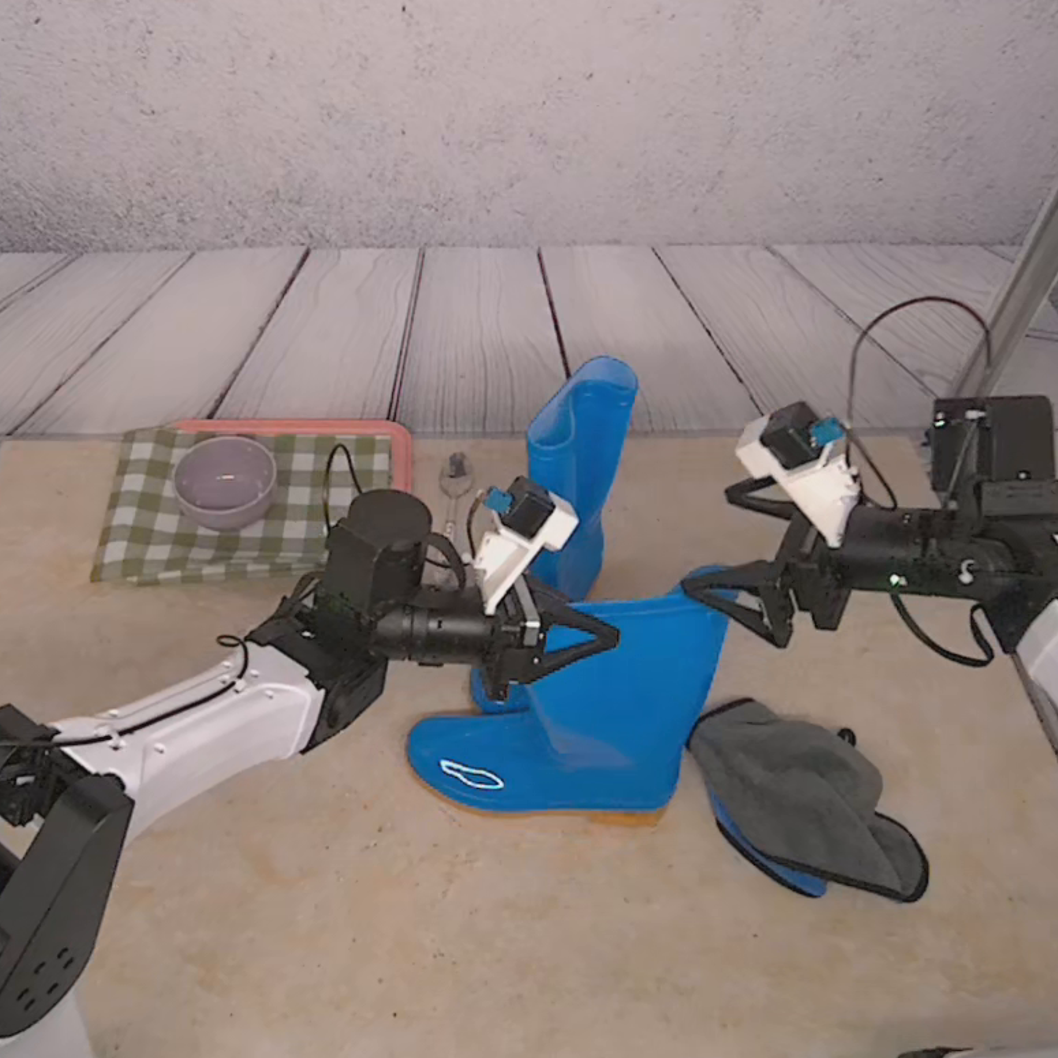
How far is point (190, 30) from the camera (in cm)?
90.9
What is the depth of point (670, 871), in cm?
89.5
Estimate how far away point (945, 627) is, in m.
1.068
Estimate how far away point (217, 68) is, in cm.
93.6
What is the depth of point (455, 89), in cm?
95.1
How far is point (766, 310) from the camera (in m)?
1.143
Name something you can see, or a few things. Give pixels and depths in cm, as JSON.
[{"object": "purple bowl", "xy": [217, 483], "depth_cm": 114.2}]
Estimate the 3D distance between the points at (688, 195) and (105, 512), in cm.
70.7
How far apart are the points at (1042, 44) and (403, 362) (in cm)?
67.5
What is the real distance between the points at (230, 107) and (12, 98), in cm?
19.9
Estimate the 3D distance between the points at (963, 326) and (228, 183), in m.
0.822
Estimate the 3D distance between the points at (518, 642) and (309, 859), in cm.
34.4
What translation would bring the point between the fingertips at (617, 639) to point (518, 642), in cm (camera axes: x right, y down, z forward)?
-7.9, -0.5, -5.6
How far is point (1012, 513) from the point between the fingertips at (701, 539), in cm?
20.8
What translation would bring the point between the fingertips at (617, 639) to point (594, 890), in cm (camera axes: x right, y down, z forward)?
0.7, 23.0, 12.7
